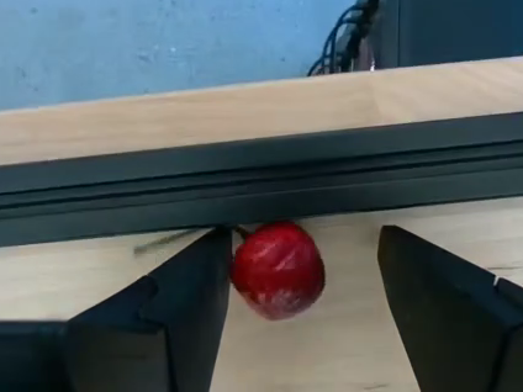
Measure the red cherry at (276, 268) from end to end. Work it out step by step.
Actual size: about 2.3 cm
Endpoints: (269, 223), (285, 318)
Apparent size = sqrt((285 - 269)^2 + (318 - 223)^2) = 96 px
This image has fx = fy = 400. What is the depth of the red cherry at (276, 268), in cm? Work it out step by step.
Distance = focal length * actual size / apparent size = 400 * 2.3 / 96 = 9.6 cm
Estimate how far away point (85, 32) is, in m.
0.807
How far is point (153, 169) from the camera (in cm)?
9.8
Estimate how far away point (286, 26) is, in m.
0.805
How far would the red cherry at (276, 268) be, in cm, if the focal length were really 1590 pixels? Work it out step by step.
Distance = focal length * actual size / apparent size = 1590 * 2.3 / 96 = 38.1 cm
